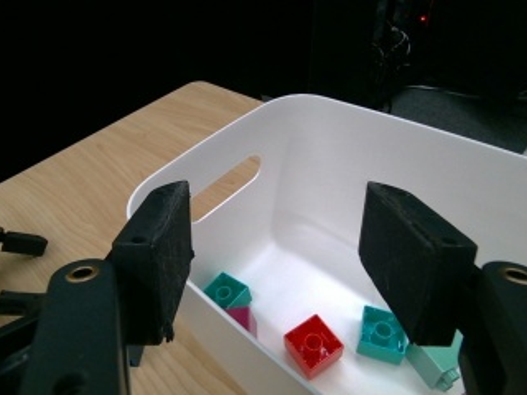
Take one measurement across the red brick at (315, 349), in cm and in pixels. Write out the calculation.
True size ≈ 3.4 cm
Opposite edges: (298, 326), (327, 365)
Apparent size = √((327 − 298)² + (365 − 326)²) = 49 px
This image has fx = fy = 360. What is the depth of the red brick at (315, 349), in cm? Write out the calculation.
Distance = focal length × true size ÷ apparent size = 360 × 3.4 ÷ 49 = 25.0 cm
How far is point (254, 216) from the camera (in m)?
0.34
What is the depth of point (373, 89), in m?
1.61
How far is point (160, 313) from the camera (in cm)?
7.6
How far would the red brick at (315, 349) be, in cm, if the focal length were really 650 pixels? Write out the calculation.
Distance = focal length × true size ÷ apparent size = 650 × 3.4 ÷ 49 = 45.1 cm
